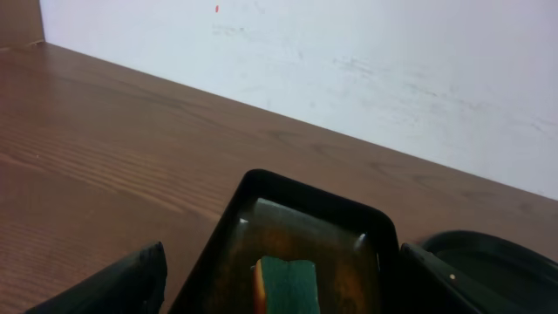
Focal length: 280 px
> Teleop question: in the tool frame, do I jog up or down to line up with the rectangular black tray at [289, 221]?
Down.
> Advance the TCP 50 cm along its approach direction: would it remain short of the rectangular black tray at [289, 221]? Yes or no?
No.
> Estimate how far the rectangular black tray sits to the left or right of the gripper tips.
Right: 1.1 cm.
